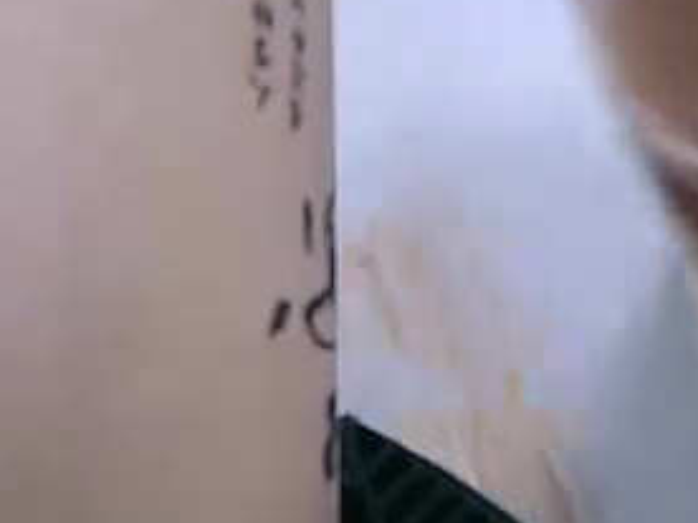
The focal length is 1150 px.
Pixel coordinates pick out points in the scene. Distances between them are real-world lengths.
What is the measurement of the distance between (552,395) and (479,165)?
7.4cm

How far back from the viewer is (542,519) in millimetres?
328

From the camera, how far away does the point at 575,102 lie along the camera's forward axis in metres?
0.348

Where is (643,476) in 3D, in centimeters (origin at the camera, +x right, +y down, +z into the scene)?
(8.2, 6.0, 32.1)

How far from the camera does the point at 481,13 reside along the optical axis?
0.363 meters

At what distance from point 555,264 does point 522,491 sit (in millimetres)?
67

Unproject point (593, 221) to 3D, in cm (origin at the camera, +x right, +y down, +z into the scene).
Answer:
(7.2, -1.2, 34.0)

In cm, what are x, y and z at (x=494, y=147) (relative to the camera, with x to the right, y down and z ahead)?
(4.5, -3.5, 35.4)

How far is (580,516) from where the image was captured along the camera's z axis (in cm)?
32.5

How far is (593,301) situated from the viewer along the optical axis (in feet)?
1.100

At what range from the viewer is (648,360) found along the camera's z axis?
32.7 centimetres

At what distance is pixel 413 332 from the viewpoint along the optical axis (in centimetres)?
35.3

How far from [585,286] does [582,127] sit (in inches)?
1.92

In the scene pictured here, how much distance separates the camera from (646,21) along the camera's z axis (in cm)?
21.6

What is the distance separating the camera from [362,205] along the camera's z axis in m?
0.366
